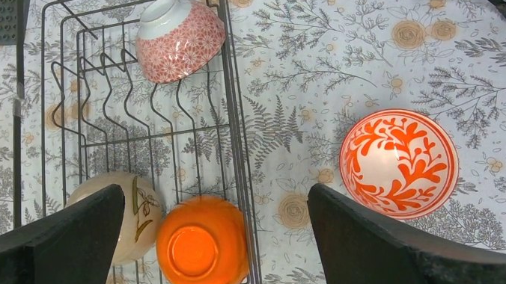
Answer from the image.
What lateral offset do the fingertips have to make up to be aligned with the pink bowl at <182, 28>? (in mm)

Just about 37 mm left.

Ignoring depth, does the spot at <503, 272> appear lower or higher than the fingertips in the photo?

In the photo, the spot at <503, 272> appears lower than the fingertips.

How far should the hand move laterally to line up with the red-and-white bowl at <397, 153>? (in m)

It comes to 0.210 m right.

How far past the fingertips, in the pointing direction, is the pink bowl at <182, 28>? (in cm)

About 23.8 cm along the axis.

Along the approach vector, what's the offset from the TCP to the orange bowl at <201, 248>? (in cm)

5.5 cm in the pointing direction.

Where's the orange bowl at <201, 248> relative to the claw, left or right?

Easy: left.

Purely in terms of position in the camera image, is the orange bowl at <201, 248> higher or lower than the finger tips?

The orange bowl at <201, 248> is lower in the camera image.

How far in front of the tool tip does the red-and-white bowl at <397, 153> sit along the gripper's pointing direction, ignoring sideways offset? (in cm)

15.6 cm or so.

